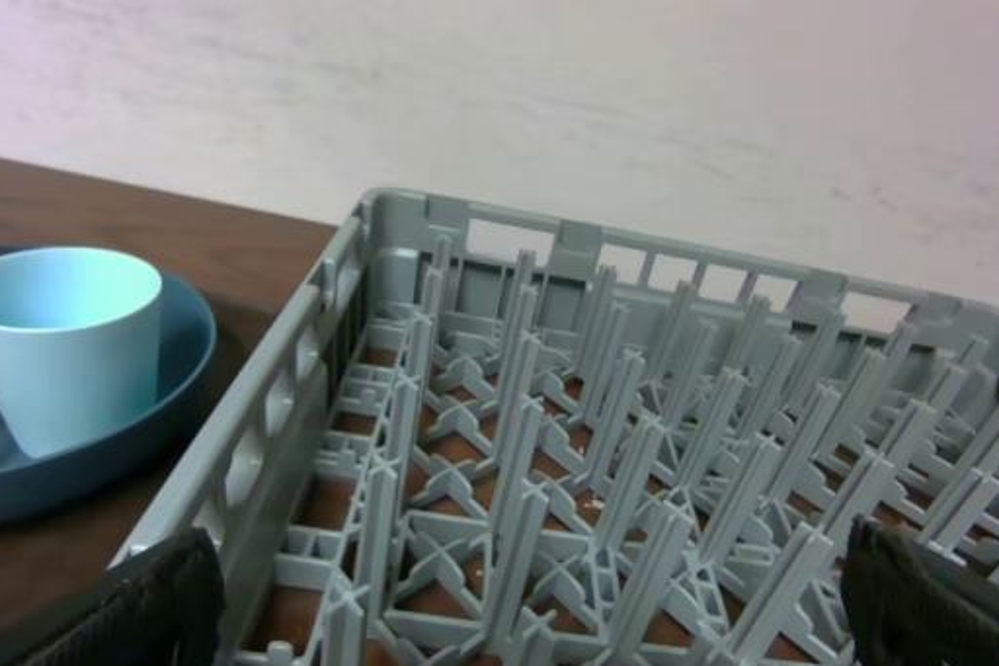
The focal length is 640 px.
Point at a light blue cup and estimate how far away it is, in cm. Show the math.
Location: (51, 305)
Opposite edges: (36, 251), (117, 428)
Size in pixels = sqrt((117 - 36)^2 + (428 - 251)^2) = 195 px
Actual size ≈ 8.9 cm
Distance = focal length * actual size / size in pixels = 640 * 8.9 / 195 = 29.2 cm
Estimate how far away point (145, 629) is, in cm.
7.9
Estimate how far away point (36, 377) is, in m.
0.253
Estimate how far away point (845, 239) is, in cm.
58.7
